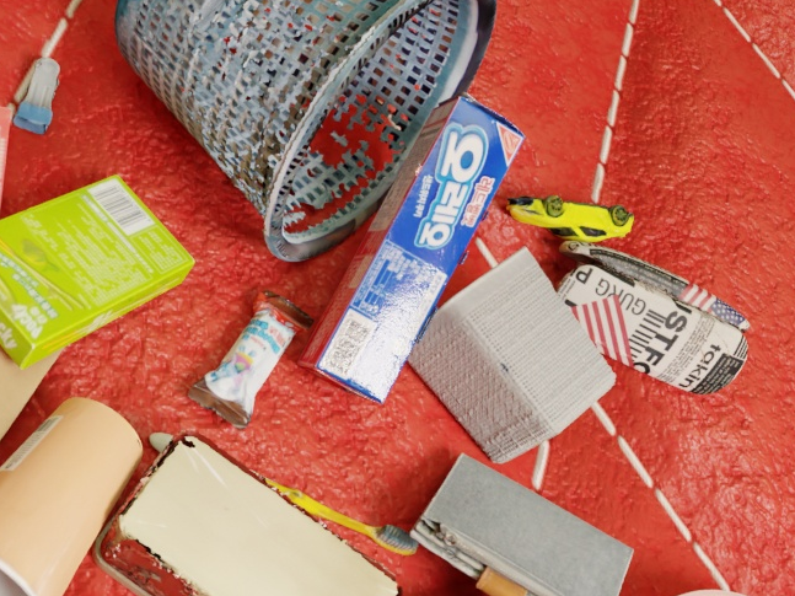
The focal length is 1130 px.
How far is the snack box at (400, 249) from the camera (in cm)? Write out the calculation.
Edge pixels: (488, 108), (339, 385)
True size ≈ 21.1 cm
Size in the image = √((488 − 339)² + (385 − 108)²) = 315 px
Depth = focal length × true size / size in the image = 1130 × 21.1 / 315 = 75.7 cm
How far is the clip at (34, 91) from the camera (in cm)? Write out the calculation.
Edge pixels: (52, 58), (28, 131)
True size ≈ 5.4 cm
Size in the image = √((52 − 28)² + (131 − 58)²) = 77 px
Depth = focal length × true size / size in the image = 1130 × 5.4 / 77 = 79.2 cm
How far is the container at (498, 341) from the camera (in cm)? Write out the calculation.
Edge pixels: (462, 289), (561, 432)
True size ≈ 12.2 cm
Size in the image = √((561 − 462)² + (432 − 289)²) = 174 px
Depth = focal length × true size / size in the image = 1130 × 12.2 / 174 = 79.2 cm
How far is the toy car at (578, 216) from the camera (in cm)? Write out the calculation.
Edge pixels: (507, 208), (632, 227)
True size ≈ 10.1 cm
Size in the image = √((632 − 507)² + (227 − 208)²) = 126 px
Depth = focal length × true size / size in the image = 1130 × 10.1 / 126 = 90.6 cm
